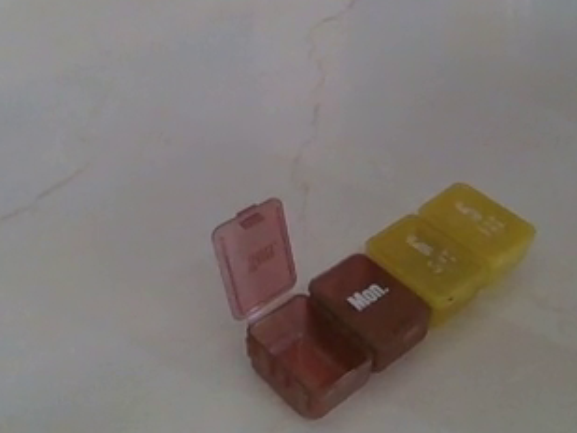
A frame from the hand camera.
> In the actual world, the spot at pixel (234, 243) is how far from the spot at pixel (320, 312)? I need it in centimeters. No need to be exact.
Roughly 4 centimeters.
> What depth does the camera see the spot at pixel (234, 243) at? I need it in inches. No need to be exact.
Roughly 9 inches.
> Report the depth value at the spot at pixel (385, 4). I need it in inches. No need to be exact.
Roughly 18 inches.
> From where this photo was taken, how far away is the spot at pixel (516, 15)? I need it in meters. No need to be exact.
Roughly 0.46 meters.
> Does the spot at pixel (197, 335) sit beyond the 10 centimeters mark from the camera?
Yes.
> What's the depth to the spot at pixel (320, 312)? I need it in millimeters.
Roughly 258 millimeters.
